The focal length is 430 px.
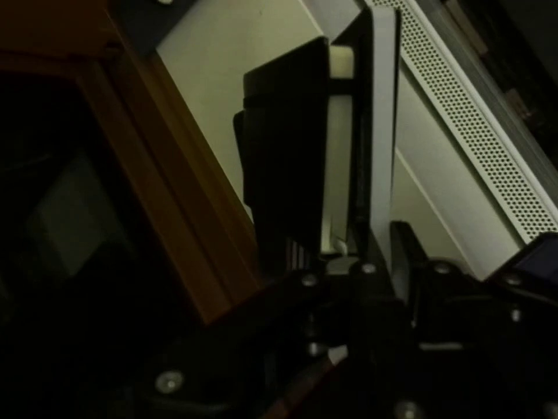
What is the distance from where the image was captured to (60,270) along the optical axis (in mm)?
535

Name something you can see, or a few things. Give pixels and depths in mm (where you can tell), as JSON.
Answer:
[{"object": "dark band", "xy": [342, 88]}, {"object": "black cover", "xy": [287, 151]}, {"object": "grille", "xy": [482, 133], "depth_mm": 426}]

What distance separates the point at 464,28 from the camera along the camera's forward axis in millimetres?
1130

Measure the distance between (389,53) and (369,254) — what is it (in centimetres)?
7.0

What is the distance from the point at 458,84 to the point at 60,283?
1.679 feet

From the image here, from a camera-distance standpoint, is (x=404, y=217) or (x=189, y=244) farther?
(x=189, y=244)

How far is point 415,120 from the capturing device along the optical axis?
46.1cm

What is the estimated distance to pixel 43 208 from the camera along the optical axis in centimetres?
53.6

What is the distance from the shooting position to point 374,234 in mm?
152

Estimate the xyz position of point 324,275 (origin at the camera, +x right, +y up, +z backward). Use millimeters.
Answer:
(13, -19, -125)

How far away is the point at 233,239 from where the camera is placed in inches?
14.60

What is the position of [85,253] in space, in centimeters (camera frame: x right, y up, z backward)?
(-21.8, -5.0, -49.6)

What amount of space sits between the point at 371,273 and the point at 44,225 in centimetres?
52.1

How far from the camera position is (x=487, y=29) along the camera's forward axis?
1.09 metres

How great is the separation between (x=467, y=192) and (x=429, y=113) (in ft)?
0.31

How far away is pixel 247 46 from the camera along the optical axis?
0.35 m

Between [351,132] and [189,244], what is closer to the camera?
[351,132]

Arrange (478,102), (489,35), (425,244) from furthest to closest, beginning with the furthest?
(489,35) → (478,102) → (425,244)
